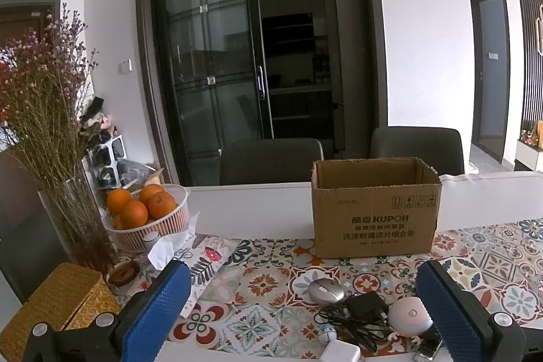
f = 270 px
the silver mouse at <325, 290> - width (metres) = 0.054
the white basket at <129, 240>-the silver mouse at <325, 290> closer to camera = silver mouse
